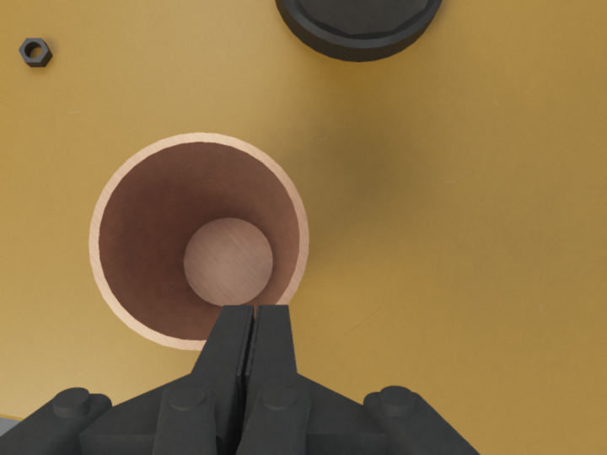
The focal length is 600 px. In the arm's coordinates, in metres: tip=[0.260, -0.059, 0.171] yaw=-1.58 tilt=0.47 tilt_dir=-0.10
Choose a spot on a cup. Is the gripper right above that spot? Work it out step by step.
Cup: at (196, 236)
Where the gripper would land: (273, 326)
Error right in the picture ~ -0.037 m
Error up in the picture ~ 0.045 m
Picture right, in the arm's axes = (cos(yaw), sin(yaw)) = (cos(-1.58), sin(-1.58)) = (-0.009, -1.000)
Picture up, in the arm's axes = (-sin(yaw), cos(yaw)) = (1.000, -0.009)
Move = error right * picture right + error up * picture up = -0.037 * (-0.009, -1.000) + 0.045 * (1.000, -0.009) = (0.045, 0.037) m
New position = tip + move = (0.260, -0.059) + (0.045, 0.037) = (0.305, -0.022) m
Distance to move = sqrt(0.045**2 + 0.037**2) = 0.058 m
Lined up (within 0.02 m)? 0.058 >= 0.02, so no
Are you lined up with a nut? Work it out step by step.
Nut: at (29, 47)
Where the gripper would land: (273, 326)
Error right in the picture ~ -0.122 m
Error up in the picture ~ 0.141 m
Picture right, in the arm's axes = (cos(yaw), sin(yaw)) = (cos(-1.58), sin(-1.58)) = (-0.009, -1.000)
Picture up, in the arm's axes = (-sin(yaw), cos(yaw)) = (1.000, -0.009)
Move = error right * picture right + error up * picture up = -0.122 * (-0.009, -1.000) + 0.141 * (1.000, -0.009) = (0.142, 0.121) m
New position = tip + move = (0.260, -0.059) + (0.142, 0.121) = (0.402, 0.062) m
Distance to move = sqrt(0.142**2 + 0.121**2) = 0.187 m
Lined up (within 0.02 m)? 0.187 >= 0.02, so no
